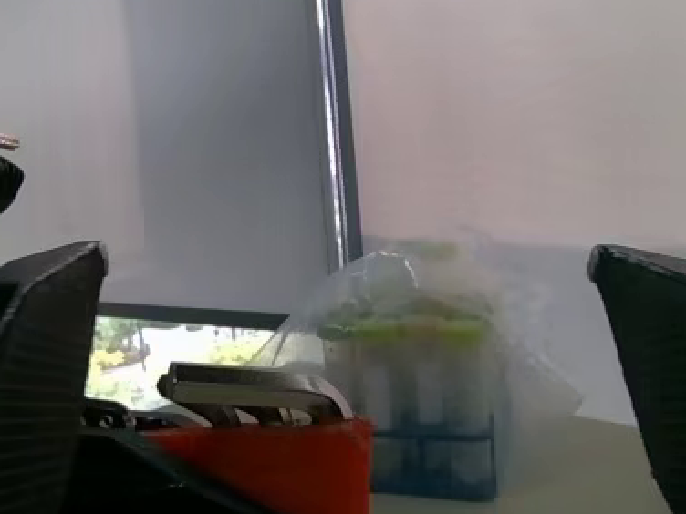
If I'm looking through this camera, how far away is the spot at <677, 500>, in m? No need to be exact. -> 0.09
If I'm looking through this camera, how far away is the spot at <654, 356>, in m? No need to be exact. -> 0.09
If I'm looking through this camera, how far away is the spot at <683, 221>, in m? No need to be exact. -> 0.74
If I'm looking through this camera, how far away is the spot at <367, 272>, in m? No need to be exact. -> 0.65
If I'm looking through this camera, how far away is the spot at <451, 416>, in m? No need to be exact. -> 0.52
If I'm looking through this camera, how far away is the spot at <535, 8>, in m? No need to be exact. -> 0.77
